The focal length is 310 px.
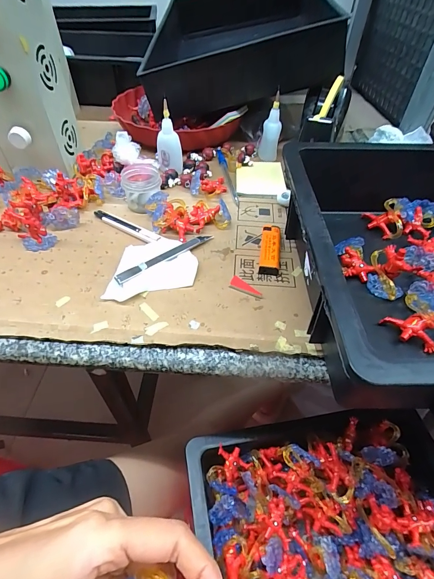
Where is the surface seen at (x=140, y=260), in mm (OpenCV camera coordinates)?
(-87, -32, 357)

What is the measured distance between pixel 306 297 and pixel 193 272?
5.05 inches

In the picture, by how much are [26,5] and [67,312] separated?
42.3cm

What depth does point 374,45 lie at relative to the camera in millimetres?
751

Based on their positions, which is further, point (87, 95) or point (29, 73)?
point (87, 95)

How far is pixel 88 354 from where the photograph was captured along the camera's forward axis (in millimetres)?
304

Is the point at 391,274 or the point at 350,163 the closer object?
the point at 391,274

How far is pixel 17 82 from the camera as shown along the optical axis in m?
0.417

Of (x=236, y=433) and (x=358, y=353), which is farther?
(x=236, y=433)

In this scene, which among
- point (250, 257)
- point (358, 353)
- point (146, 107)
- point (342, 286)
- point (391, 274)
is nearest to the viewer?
point (358, 353)

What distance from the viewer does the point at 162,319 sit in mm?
320

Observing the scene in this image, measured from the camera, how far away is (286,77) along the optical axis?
0.504 m

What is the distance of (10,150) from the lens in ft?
1.592

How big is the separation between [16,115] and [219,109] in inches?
12.52

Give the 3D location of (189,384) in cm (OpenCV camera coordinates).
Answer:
(-11.4, 39.0, 129.7)

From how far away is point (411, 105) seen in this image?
1.491 ft

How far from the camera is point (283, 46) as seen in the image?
469 millimetres

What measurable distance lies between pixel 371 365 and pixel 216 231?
28.4cm

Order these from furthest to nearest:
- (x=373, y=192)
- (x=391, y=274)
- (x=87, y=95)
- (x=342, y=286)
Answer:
1. (x=87, y=95)
2. (x=373, y=192)
3. (x=391, y=274)
4. (x=342, y=286)

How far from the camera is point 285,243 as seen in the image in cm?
40.4

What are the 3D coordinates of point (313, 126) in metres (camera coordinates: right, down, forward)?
(0.136, -0.230, 0.445)

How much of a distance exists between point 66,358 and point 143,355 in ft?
0.243

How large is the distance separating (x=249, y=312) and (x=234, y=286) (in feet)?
0.122
